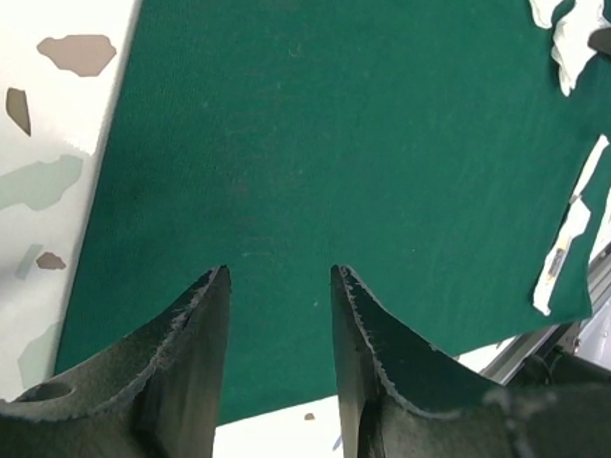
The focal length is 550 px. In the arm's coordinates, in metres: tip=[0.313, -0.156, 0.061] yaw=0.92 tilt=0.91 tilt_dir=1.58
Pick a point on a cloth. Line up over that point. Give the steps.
Cloth: at (341, 97)
Where the gripper would land: (175, 219)
Offset right in the picture ≈ 0.083 m
Offset up in the picture ≈ 0.030 m
Picture right, in the arm's axes = (cos(yaw), sin(yaw)) = (cos(0.92), sin(0.92)) = (0.606, 0.796)
Picture up, in the arm's axes = (-sin(yaw), cos(yaw)) = (-0.796, 0.606)
Move = offset right * picture right + offset up * picture up = 0.083 * (0.606, 0.796) + 0.030 * (-0.796, 0.606) = (0.026, 0.084) m
New position = tip + move = (0.313, -0.156) + (0.026, 0.084) = (0.339, -0.072) m
Distance to move = sqrt(0.026^2 + 0.084^2) = 0.088 m
Lined up before moving (within 0.02 m)? 0.088 >= 0.02, so no
